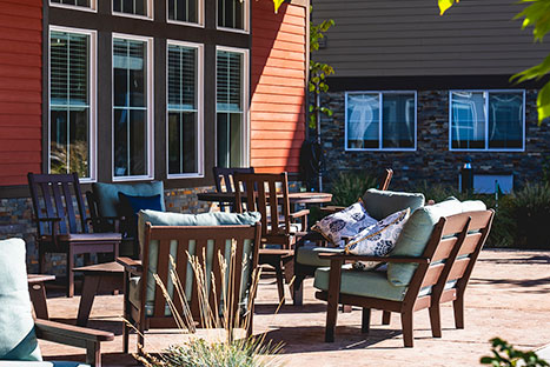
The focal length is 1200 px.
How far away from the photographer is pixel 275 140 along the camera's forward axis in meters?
16.4

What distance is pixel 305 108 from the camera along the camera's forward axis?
683 inches

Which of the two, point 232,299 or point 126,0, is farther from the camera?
point 126,0

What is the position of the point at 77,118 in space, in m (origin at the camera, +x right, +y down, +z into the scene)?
(-2.06, -0.68, 12.43)

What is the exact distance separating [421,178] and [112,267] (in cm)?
1558

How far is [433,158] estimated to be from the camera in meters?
23.5

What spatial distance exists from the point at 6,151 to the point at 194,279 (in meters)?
4.70

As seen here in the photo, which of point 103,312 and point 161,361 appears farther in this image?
point 103,312

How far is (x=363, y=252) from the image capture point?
8.55m

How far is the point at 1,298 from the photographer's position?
525 cm

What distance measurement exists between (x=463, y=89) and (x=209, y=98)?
30.8 ft

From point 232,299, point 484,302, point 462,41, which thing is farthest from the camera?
point 462,41

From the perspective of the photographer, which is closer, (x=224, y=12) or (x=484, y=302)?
(x=484, y=302)

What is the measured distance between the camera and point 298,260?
9.94 metres

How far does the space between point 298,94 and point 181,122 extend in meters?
3.22

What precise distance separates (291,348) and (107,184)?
15.3 feet

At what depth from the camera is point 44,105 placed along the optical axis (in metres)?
11.8

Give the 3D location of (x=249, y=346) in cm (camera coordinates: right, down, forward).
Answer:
(-10, 60, 446)

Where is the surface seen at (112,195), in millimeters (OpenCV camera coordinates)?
(-1647, 126, 12117)

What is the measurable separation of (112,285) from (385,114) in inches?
606

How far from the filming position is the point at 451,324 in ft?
31.2

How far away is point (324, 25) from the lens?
69.1ft

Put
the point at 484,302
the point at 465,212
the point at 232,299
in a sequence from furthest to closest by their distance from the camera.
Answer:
the point at 484,302, the point at 465,212, the point at 232,299
